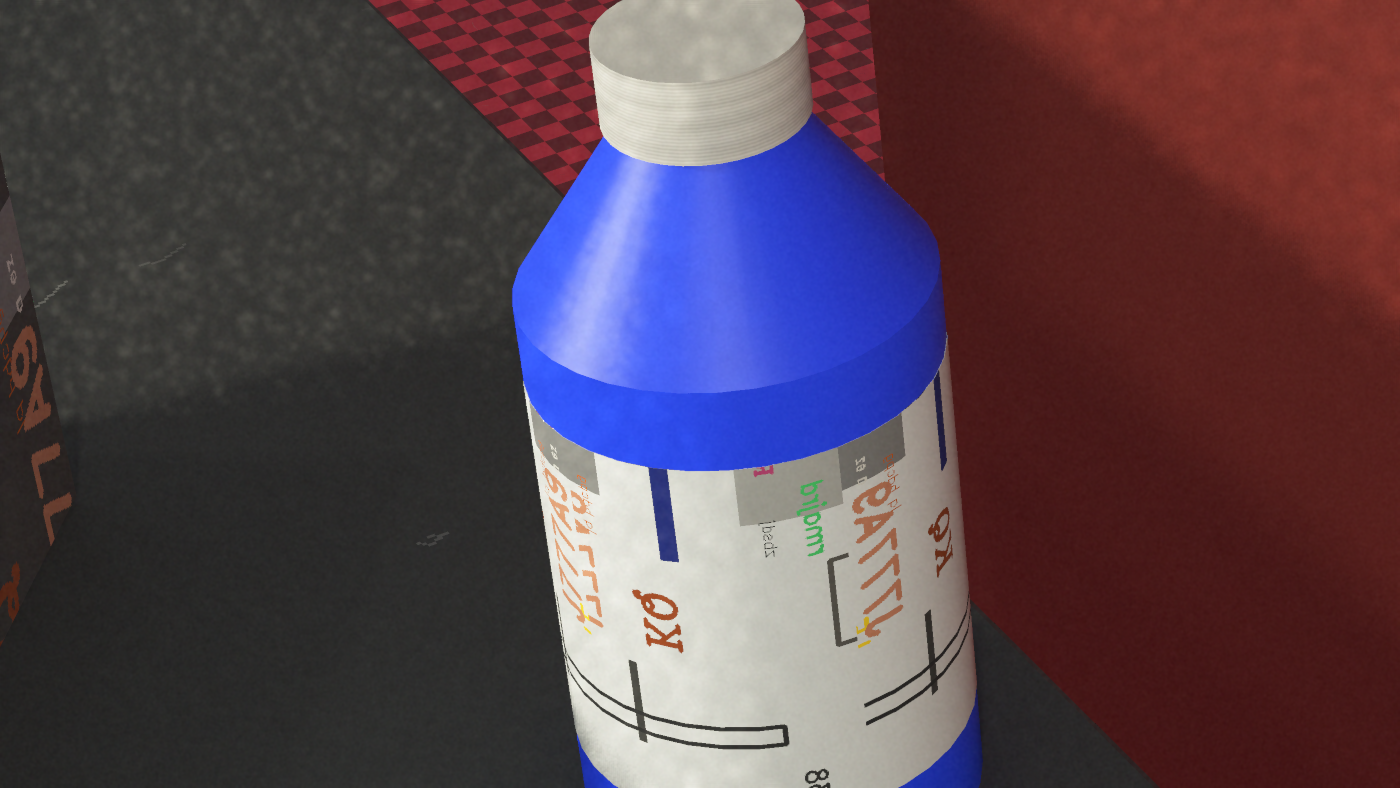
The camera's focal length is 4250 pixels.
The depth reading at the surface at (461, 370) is 764 mm.
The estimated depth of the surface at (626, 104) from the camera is 580 mm.
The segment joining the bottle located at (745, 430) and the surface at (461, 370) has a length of 185 mm.
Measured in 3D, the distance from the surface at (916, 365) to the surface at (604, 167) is 52 mm.
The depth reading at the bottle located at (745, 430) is 586 mm.
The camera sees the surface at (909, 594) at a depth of 612 mm.
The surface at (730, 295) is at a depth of 583 mm.
